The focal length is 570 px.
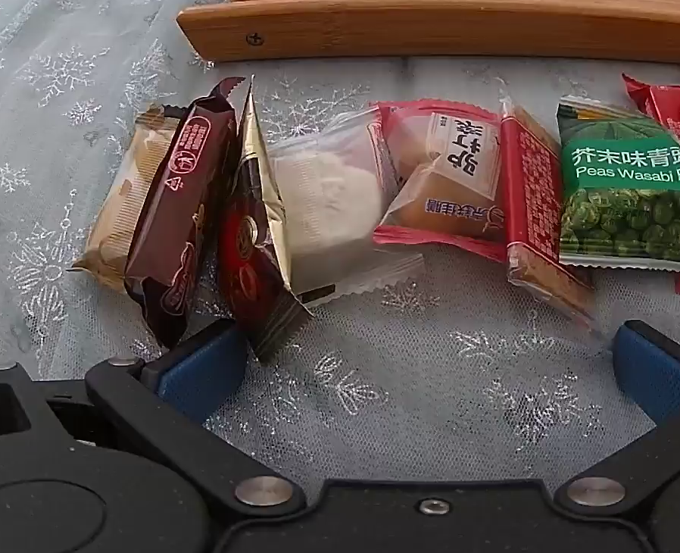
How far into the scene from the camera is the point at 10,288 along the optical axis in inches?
6.55

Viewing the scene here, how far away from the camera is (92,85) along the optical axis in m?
0.221

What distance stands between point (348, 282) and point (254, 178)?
0.038 m

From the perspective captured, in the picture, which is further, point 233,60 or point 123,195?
point 233,60

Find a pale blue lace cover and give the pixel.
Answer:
(20,31)

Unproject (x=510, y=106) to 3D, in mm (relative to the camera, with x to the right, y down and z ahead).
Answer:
(52, -52, 164)

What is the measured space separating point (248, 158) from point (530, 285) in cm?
7.9

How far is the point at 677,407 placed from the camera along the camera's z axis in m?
0.097

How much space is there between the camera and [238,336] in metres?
0.140

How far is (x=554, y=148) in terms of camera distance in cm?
16.9

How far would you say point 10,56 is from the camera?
0.792ft

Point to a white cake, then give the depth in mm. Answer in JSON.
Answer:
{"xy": [332, 198], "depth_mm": 159}

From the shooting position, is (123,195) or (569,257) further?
(123,195)

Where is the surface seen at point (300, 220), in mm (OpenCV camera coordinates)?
(-11, -16, 157)

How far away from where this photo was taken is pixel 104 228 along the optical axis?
16.7 cm

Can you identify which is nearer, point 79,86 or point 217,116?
point 217,116

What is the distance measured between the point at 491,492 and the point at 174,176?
0.121 meters

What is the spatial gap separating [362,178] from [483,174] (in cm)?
3.5

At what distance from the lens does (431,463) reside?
130mm
